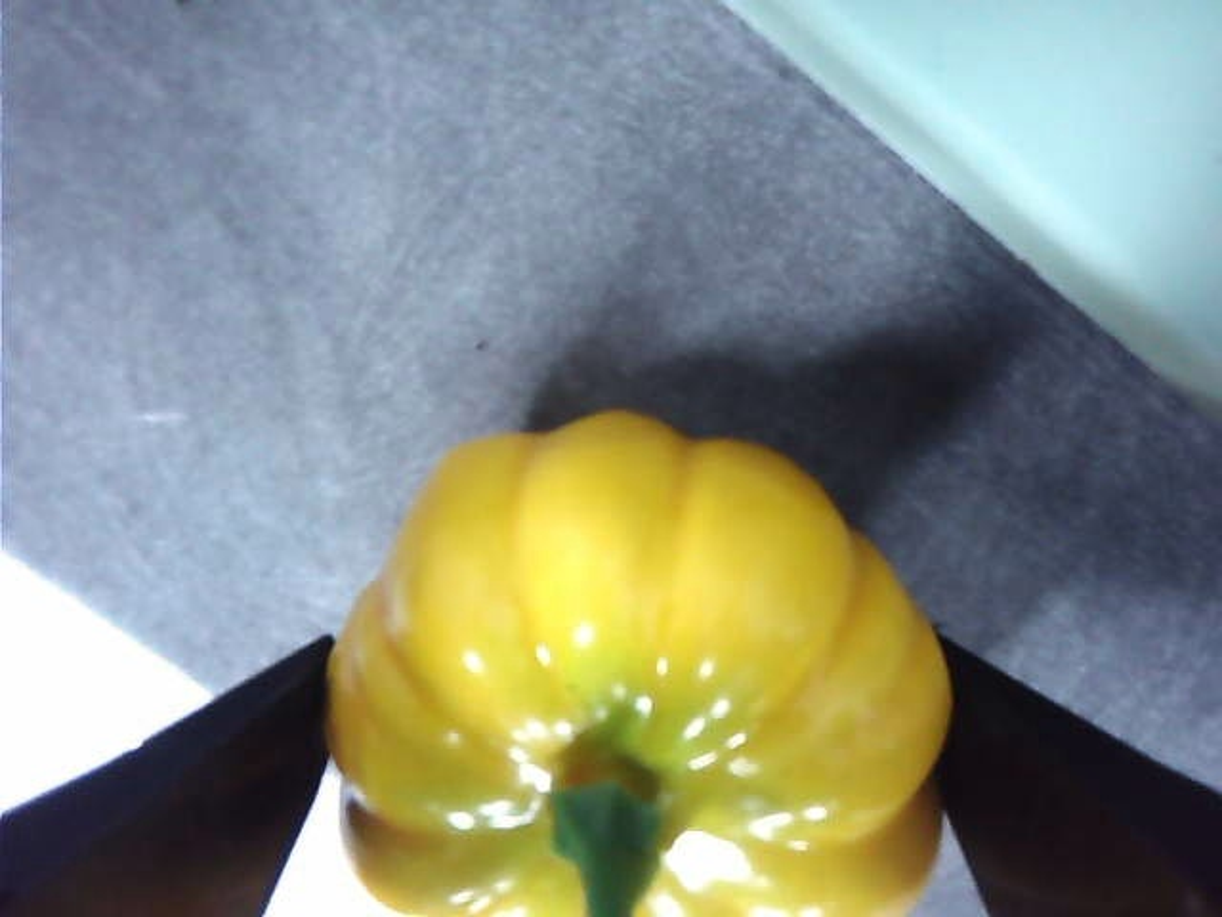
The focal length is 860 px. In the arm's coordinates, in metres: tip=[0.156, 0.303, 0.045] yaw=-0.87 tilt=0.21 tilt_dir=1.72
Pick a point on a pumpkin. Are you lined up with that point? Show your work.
Pumpkin: at (631, 575)
Going straight down, the gripper lands at: (632, 663)
Gap right in the picture ≈ 0.003 m
Gap up in the picture ≈ 0.026 m
Picture right, in the arm's axes = (cos(yaw), sin(yaw)) = (cos(-0.87), sin(-0.87)) = (0.645, -0.764)
Picture up, in the arm's axes = (-sin(yaw), cos(yaw)) = (0.764, 0.645)
Move = gap right × picture right + gap up × picture up = 0.003 × (0.645, -0.764) + 0.026 × (0.764, 0.645) = (0.022, 0.014) m
New position = tip + move = (0.156, 0.303) + (0.022, 0.014) = (0.178, 0.317) m
Length of the move = √(0.022² + 0.014²) = 0.026 m
Lined up (within 0.02 m)? 0.026 ≥ 0.02, so no
